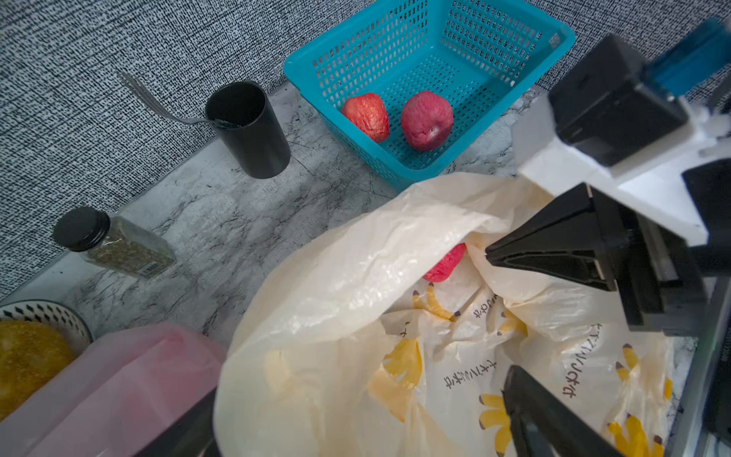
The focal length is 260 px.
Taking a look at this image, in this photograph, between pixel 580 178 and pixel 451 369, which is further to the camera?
pixel 451 369

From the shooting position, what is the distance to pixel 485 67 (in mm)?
456

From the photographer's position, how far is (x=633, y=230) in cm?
12.1

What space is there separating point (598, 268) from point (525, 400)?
0.109 m

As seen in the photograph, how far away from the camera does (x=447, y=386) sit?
0.259 m

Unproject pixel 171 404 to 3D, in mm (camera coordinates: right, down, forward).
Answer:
(-153, 122, 193)

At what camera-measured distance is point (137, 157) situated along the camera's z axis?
38.5 cm

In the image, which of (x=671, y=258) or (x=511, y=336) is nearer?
(x=671, y=258)

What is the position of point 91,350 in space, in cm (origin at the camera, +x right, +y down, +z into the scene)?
(-24.8, 9.7, 22.4)

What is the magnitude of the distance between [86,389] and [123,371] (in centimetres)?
2.3

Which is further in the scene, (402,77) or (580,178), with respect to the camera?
(402,77)

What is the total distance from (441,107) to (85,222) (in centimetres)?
41.5

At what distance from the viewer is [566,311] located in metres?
0.221

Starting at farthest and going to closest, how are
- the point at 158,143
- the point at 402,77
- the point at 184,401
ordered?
the point at 402,77 → the point at 158,143 → the point at 184,401

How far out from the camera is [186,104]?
0.399 meters

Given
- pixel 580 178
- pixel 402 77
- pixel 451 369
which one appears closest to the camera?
pixel 580 178

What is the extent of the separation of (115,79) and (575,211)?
51.1 centimetres

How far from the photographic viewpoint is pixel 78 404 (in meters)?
0.184

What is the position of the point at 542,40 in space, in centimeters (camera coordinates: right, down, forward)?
(25.3, -27.0, 38.3)

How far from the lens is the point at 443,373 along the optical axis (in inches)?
10.32

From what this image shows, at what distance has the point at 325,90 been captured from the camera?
0.393 m

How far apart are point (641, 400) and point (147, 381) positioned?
384 mm
